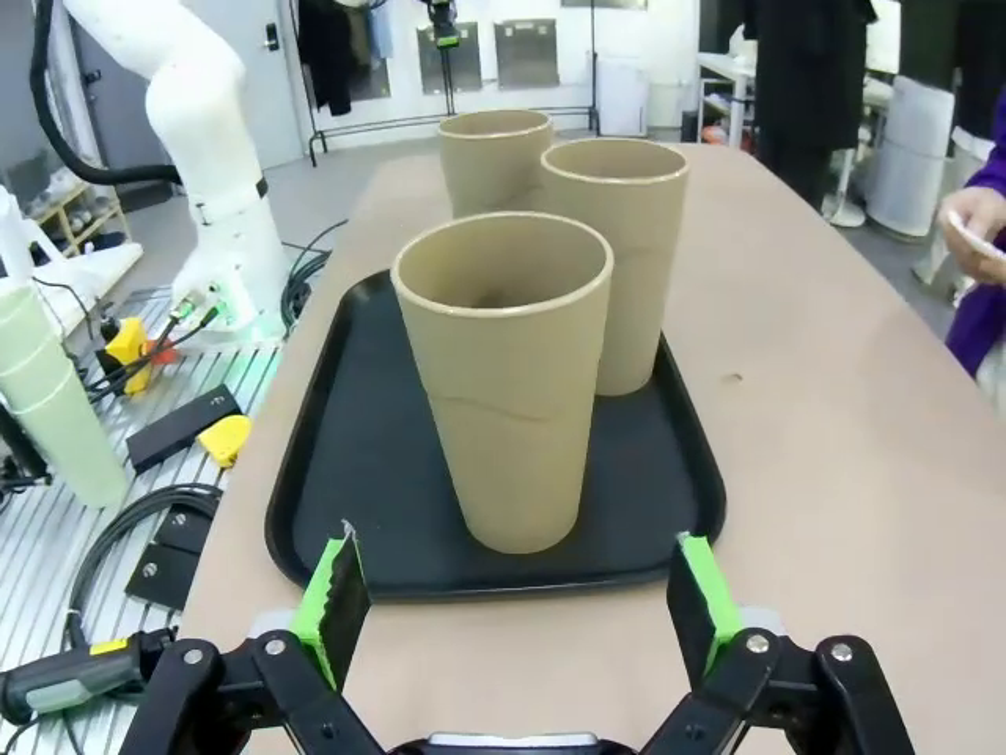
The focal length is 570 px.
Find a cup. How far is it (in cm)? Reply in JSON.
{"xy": [500, 291], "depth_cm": 26.8}
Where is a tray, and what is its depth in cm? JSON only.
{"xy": [365, 464], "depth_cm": 35.0}
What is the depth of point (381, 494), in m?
0.33
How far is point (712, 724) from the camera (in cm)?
7.1
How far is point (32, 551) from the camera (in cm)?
46.4
